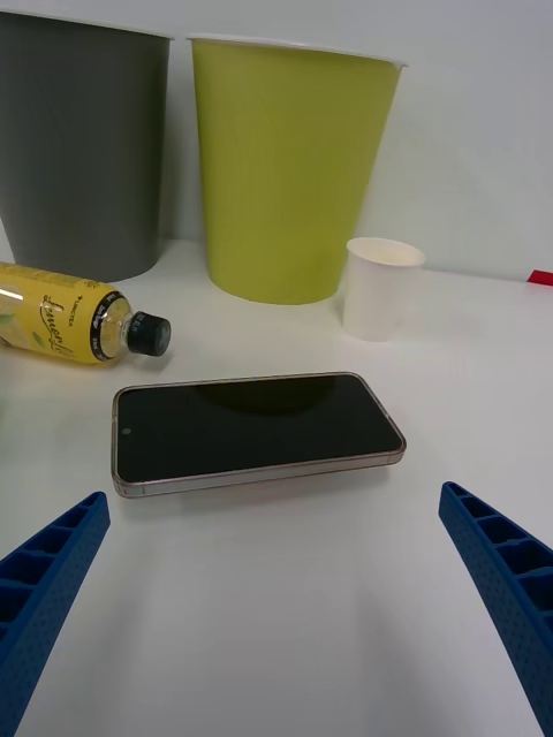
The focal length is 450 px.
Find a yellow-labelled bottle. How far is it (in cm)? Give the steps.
Location: (46, 313)
Edges: (73, 359), (89, 280)
Apparent size = √((89 − 73)² + (359 − 280)²) = 81 px
Real size ≈ 6.0 cm
Depth = focal length × real size ÷ apparent size = 450 × 6.0 ÷ 81 = 33.3 cm
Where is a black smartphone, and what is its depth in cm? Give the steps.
Location: (158, 439)
Edges: (112, 444), (387, 413)
Apparent size = √((387 − 112)² + (444 − 413)²) = 277 px
Real size ≈ 16.2 cm
Depth = focal length × real size ÷ apparent size = 450 × 16.2 ÷ 277 = 26.3 cm
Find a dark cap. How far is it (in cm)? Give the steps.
Location: (144, 334)
Edges: (128, 330), (169, 340)
Apparent size = √((169 − 128)² + (340 − 330)²) = 42 px
Real size ≈ 3.2 cm
Depth = focal length × real size ÷ apparent size = 450 × 3.2 ÷ 42 = 34.3 cm
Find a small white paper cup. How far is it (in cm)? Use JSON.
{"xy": [379, 282], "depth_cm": 39.7}
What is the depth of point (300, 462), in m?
0.240
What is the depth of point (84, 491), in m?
0.257
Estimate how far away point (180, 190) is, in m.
0.592
